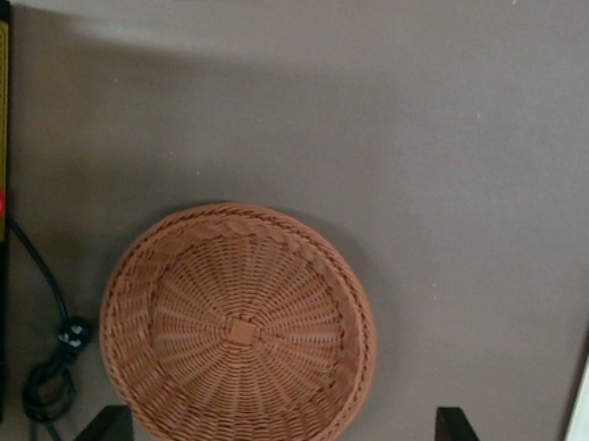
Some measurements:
Along the approach vector, what's the offset from the TCP to the basket at (x=237, y=331)?
Answer:
That'd be 39.5 centimeters.
To get my fingers lined up with the basket at (x=237, y=331), which way and how far do I move sideways?
Answer:
8.4 centimeters left.
